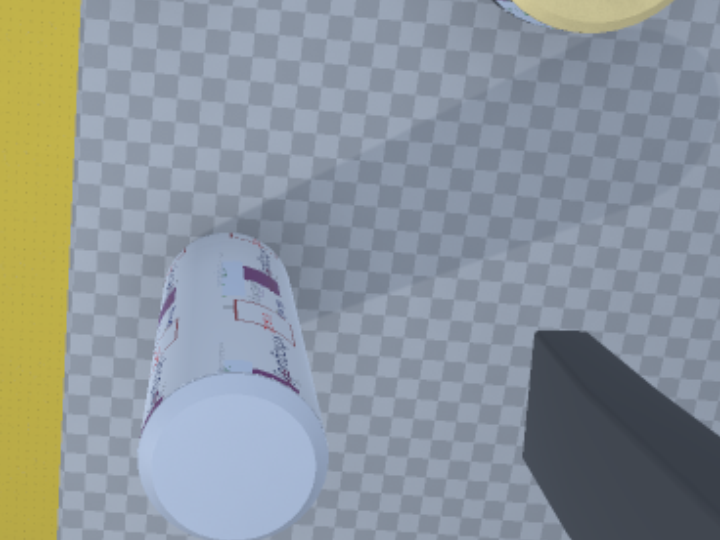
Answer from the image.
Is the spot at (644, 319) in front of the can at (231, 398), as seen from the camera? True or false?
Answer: false
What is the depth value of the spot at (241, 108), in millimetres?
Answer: 338 mm
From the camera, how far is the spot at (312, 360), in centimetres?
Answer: 38.1 cm
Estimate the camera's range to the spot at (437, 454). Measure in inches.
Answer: 16.0 in
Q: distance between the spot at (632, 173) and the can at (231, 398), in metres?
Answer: 0.217 m
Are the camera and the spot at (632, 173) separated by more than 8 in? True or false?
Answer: true
